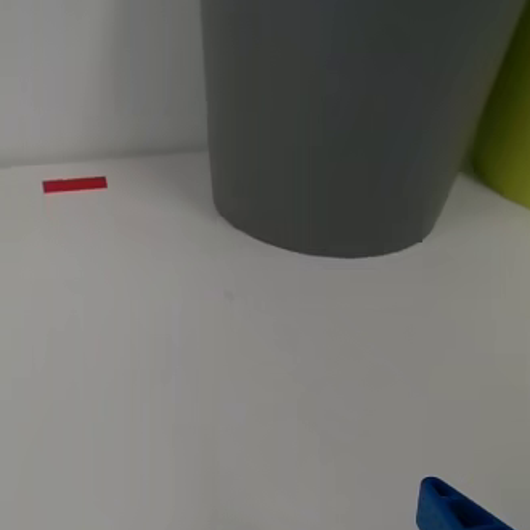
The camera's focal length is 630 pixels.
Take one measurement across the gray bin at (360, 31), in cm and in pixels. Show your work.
Real span ≈ 16.5 cm
Edges: (203, 32), (511, 32)
Span in pixels = 511 − 203 = 308 px
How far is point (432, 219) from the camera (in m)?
0.40
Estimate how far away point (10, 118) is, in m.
0.46
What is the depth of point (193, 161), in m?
0.50
